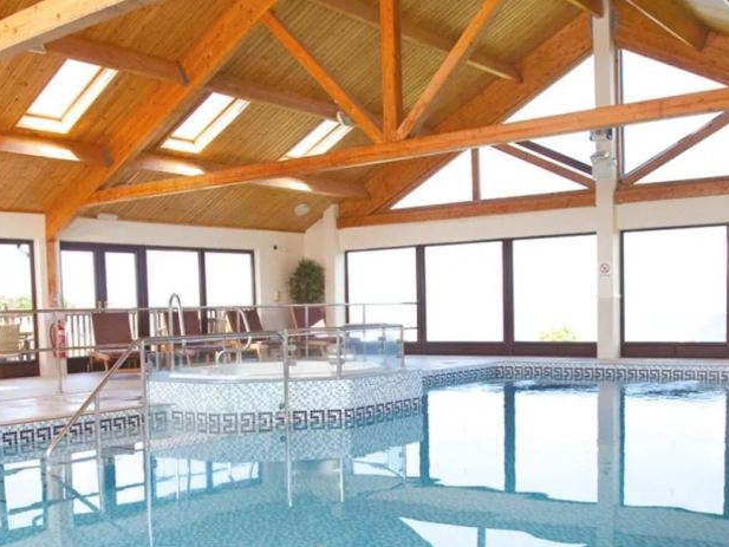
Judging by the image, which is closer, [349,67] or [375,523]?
[375,523]

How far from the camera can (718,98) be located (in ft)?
20.3

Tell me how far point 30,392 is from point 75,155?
2.93 metres

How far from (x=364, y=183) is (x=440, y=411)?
19.7 feet

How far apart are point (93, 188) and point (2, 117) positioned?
61.6 inches

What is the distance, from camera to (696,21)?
9.65m

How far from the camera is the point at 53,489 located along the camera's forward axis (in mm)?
4717

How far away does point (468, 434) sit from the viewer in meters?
6.45

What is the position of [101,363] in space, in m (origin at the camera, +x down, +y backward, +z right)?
(1.27, -10.02, -3.71)

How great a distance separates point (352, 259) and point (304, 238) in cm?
105

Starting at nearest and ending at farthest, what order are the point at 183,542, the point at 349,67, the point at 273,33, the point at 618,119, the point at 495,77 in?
1. the point at 183,542
2. the point at 618,119
3. the point at 273,33
4. the point at 349,67
5. the point at 495,77

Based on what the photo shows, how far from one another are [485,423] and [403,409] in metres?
1.03

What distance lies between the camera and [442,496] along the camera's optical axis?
456 cm

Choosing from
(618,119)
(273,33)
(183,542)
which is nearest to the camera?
(183,542)

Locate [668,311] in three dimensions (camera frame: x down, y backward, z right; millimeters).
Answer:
(531, -10622, 4243)

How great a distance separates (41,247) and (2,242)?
508mm

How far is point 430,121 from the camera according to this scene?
11.9 meters

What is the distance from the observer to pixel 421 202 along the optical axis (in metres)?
12.4

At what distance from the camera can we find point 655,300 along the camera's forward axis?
1072 cm

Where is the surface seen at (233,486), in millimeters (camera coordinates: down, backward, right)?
(1435, -4874, -887)

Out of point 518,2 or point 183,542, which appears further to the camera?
point 518,2

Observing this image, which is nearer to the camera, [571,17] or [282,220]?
[571,17]

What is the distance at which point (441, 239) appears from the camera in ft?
39.8
